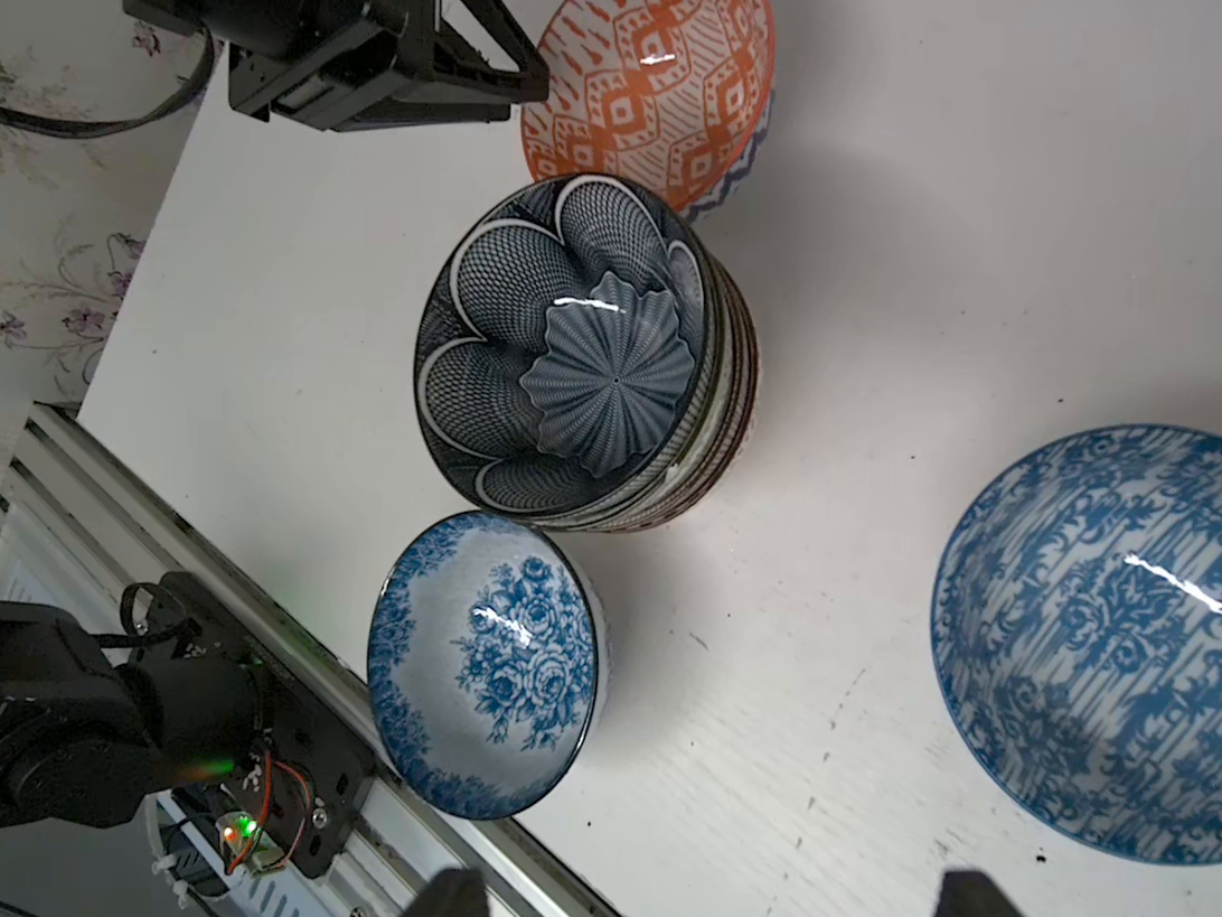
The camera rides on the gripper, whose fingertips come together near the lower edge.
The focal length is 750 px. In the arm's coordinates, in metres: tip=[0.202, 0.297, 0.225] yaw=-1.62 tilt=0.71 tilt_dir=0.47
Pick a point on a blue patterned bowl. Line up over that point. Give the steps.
Blue patterned bowl: at (1162, 633)
Where the gripper would land: (913, 699)
Error right in the picture ≈ 0.084 m
Error up in the picture ≈ 0.026 m
Picture right, in the arm's axes = (cos(yaw), sin(yaw)) = (cos(-1.62), sin(-1.62)) = (-0.049, -0.999)
Picture up, in the arm's axes = (-sin(yaw), cos(yaw)) = (0.999, -0.049)
Move = error right · picture right + error up · picture up = 0.084 · (-0.049, -0.999) + 0.026 · (0.999, -0.049) = (0.022, -0.085) m
Target = tip + move = (0.202, 0.297) + (0.022, -0.085) = (0.224, 0.212) m
Distance to move = √(0.022² + (-0.085)²) = 0.088 m
Lined up before moving (within 0.02 m)? 0.088 ≥ 0.02, so no
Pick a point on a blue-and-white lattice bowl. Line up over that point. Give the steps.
Blue-and-white lattice bowl: at (490, 628)
Where the gripper would land: (913, 699)
Error right in the picture ≈ -0.193 m
Error up in the picture ≈ 0.021 m
Picture right, in the arm's axes = (cos(yaw), sin(yaw)) = (cos(-1.62), sin(-1.62)) = (-0.049, -0.999)
Picture up, in the arm's axes = (-sin(yaw), cos(yaw)) = (0.999, -0.049)
Move = error right · picture right + error up · picture up = -0.193 · (-0.049, -0.999) + 0.021 · (0.999, -0.049) = (0.030, 0.192) m
Target = tip + move = (0.202, 0.297) + (0.030, 0.192) = (0.232, 0.489) m
Distance to move = √(0.030² + 0.192²) = 0.194 m
Lined up before moving (within 0.02 m)? 0.194 ≥ 0.02, so no
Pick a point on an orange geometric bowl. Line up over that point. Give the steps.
Orange geometric bowl: at (661, 40)
Where the gripper would land: (913, 699)
Error right in the picture ≈ -0.101 m
Error up in the picture ≈ 0.272 m
Picture right, in the arm's axes = (cos(yaw), sin(yaw)) = (cos(-1.62), sin(-1.62)) = (-0.049, -0.999)
Picture up, in the arm's axes = (-sin(yaw), cos(yaw)) = (0.999, -0.049)
Move = error right · picture right + error up · picture up = -0.101 · (-0.049, -0.999) + 0.272 · (0.999, -0.049) = (0.277, 0.088) m
Target = tip + move = (0.202, 0.297) + (0.277, 0.088) = (0.479, 0.385) m
Distance to move = √(0.277² + 0.088²) = 0.291 m
Lined up before moving (within 0.02 m)? 0.291 ≥ 0.02, so no
